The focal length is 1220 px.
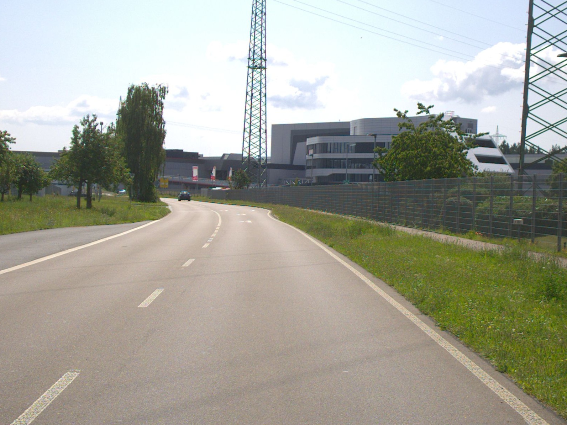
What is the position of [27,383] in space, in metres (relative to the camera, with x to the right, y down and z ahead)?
(-2.01, 1.34, 9.58)

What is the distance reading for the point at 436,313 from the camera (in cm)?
1546

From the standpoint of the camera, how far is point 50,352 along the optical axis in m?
11.4

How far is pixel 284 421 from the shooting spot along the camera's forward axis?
8141 millimetres

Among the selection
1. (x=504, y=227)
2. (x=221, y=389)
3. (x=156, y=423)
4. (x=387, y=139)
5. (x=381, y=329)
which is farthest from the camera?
(x=387, y=139)

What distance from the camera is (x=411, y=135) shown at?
61529mm

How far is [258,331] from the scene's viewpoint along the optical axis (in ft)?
43.2

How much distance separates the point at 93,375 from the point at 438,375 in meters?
2.89

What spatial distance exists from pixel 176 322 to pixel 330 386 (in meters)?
4.88

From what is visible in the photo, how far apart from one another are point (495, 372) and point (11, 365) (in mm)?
4198

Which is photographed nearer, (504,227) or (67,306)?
(67,306)

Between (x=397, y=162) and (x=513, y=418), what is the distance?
190 ft

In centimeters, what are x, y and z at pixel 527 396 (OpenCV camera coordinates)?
(184, 139, 924)

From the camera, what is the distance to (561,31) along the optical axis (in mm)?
62968

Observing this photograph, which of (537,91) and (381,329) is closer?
(381,329)

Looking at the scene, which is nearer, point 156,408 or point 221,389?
point 156,408

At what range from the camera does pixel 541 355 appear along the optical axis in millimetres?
11002

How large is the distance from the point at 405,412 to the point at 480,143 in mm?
58307

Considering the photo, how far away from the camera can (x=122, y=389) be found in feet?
31.0

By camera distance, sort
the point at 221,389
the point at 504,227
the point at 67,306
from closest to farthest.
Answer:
the point at 221,389, the point at 67,306, the point at 504,227

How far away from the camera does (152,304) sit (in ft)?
53.1

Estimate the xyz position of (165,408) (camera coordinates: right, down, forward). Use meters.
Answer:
(-0.83, 1.37, 8.54)

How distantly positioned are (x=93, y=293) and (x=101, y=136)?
5848 cm
